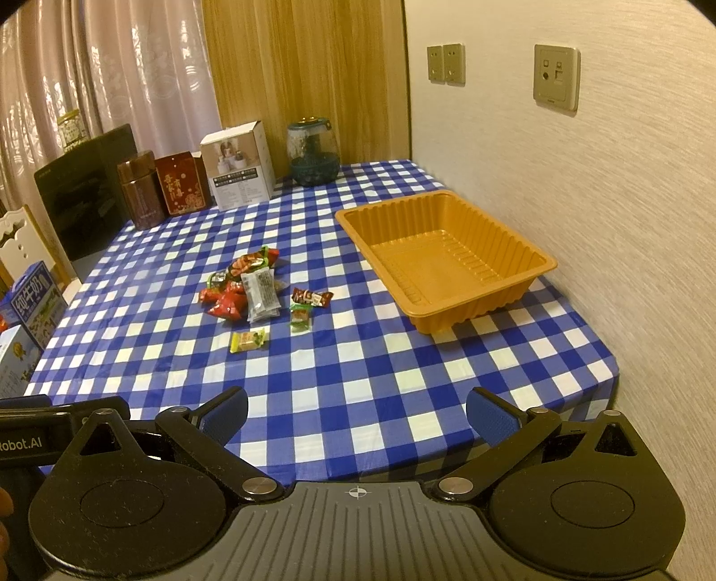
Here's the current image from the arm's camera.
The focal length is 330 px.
The green candy seen at [298, 318] is how far from the camera in centimeters? Answer: 41.0 cm
Depth-wise, how much farther is the empty orange tray seen at [442, 254] than the yellow packet seen at [249, 340] in centimeters? Answer: 12.0 cm
point [547, 261] vs the brown candy seen at [312, 296], which is further away Answer: the brown candy seen at [312, 296]
Estimate depth: the wall seen at [627, 201]. (in centimeters) Answer: 26.0 cm
